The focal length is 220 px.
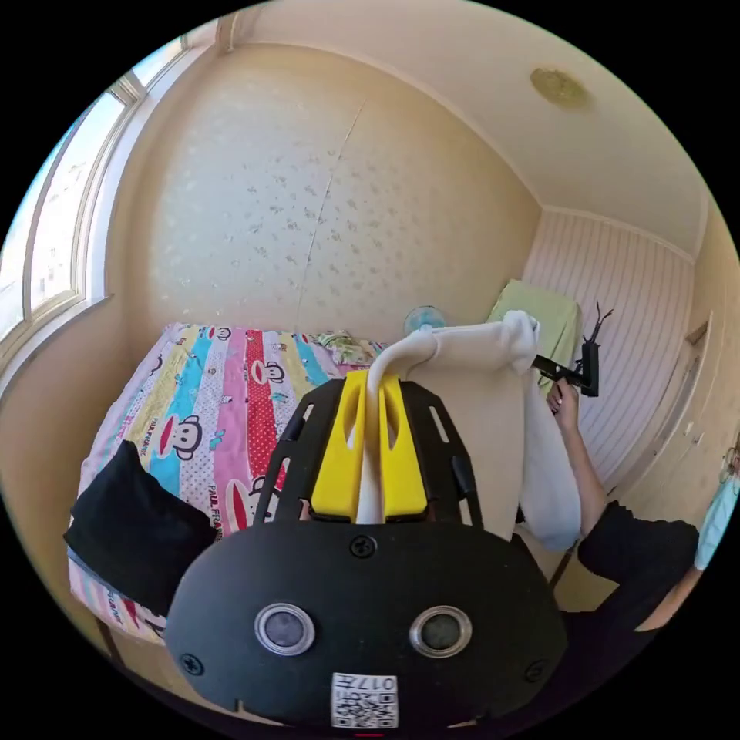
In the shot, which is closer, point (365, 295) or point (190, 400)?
point (190, 400)

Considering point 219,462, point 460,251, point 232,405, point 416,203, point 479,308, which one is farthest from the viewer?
point 479,308

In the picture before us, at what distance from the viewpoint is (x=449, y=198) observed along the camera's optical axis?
1.36m

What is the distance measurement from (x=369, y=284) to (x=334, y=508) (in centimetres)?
166.1

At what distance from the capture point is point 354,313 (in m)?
1.62

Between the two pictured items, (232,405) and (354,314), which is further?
(354,314)

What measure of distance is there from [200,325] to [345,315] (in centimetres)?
105.9

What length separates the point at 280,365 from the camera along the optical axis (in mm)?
1077

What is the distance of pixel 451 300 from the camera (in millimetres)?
1968

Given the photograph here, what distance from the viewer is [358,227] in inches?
49.98

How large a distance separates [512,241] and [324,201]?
2094mm

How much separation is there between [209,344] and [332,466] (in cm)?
132.7

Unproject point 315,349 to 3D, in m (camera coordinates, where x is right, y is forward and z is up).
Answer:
(-0.367, 1.364, 0.185)

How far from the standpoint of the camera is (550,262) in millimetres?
1881

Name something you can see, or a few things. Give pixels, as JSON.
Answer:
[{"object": "black garment", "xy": [131, 524]}, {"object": "white thermal shirt", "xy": [478, 401]}]

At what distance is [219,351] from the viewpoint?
1.00 meters

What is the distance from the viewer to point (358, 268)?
144.1 cm

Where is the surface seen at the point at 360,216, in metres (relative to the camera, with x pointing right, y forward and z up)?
(-0.084, 1.227, 1.082)
